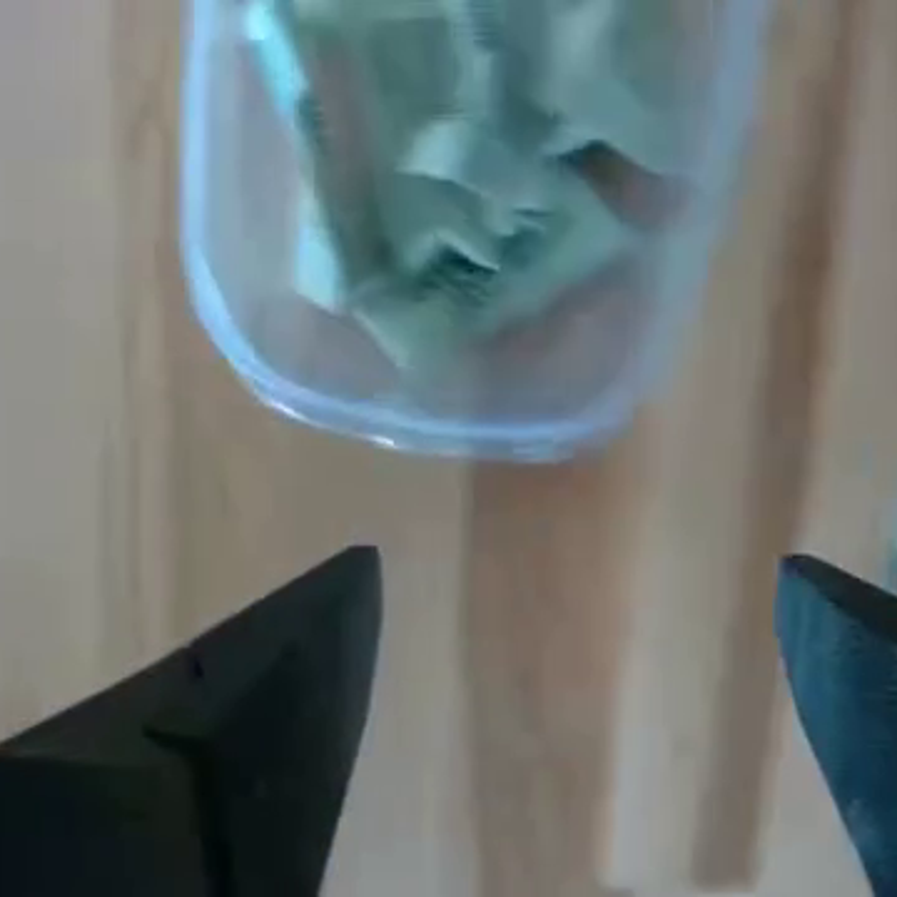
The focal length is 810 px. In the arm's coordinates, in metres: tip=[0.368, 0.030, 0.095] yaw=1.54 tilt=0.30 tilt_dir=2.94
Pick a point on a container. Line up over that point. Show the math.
Container: at (509, 394)
Spot straight below the gripper: (541, 512)
Gap right in the image ≈ -0.008 m
Gap up in the image ≈ 0.030 m
Image right, in the arm's axes = (cos(yaw), sin(yaw)) = (cos(1.54), sin(1.54)) = (0.031, 1.000)
Image up, in the arm's axes = (-sin(yaw), cos(yaw)) = (-1.000, 0.031)
Move = gap right × image right + gap up × image up = -0.008 × (0.031, 1.000) + 0.030 × (-1.000, 0.031) = (-0.030, -0.007) m
Target = tip + move = (0.368, 0.030) + (-0.030, -0.007) = (0.338, 0.023) m
Length of the move = √((-0.030)² + (-0.007)²) = 0.031 m
Lined up before moving (within 0.02 m)? 0.031 ≥ 0.02, so no
